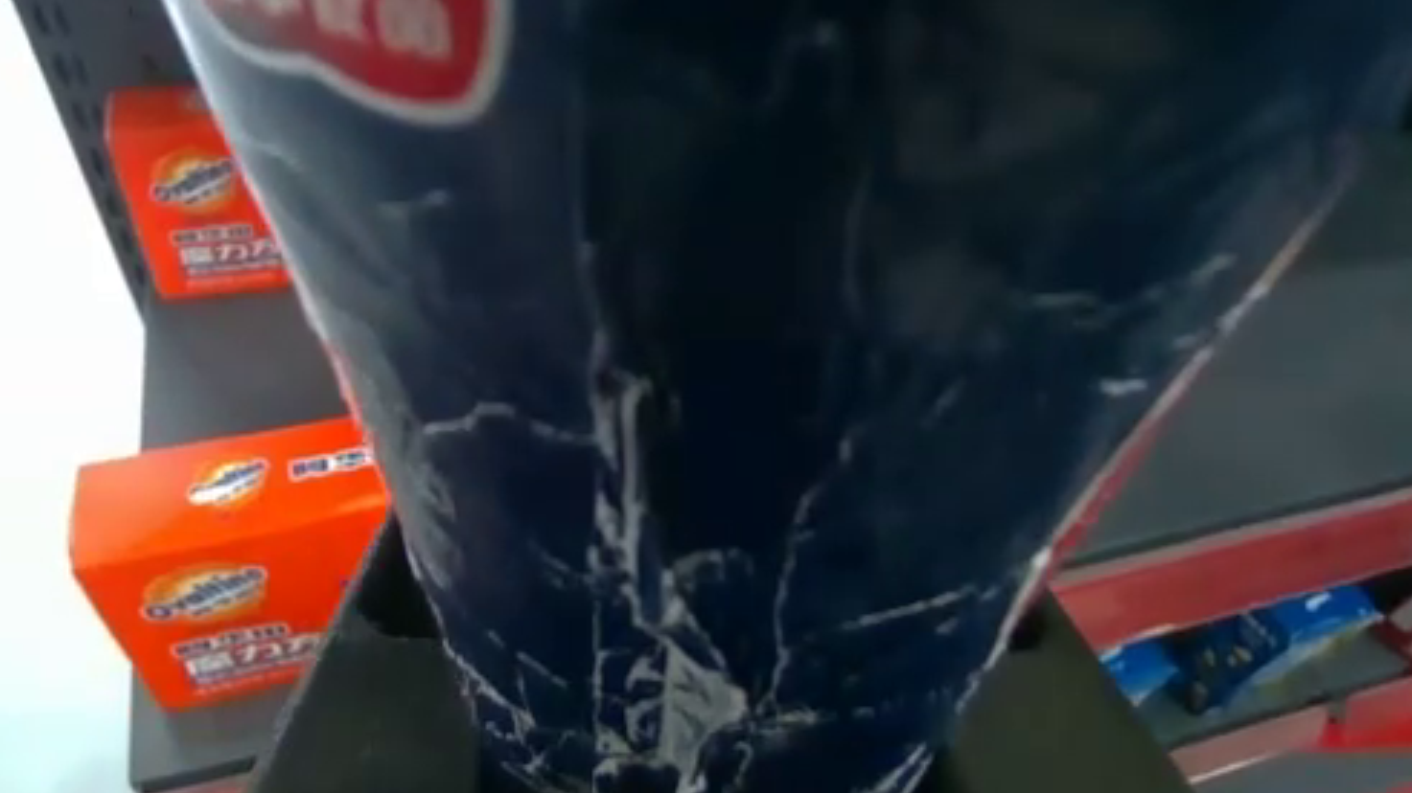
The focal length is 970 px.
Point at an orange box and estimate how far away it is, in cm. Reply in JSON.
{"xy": [205, 237], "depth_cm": 45.4}
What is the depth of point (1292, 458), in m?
0.506
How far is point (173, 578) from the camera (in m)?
0.300
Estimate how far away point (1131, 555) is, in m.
0.448
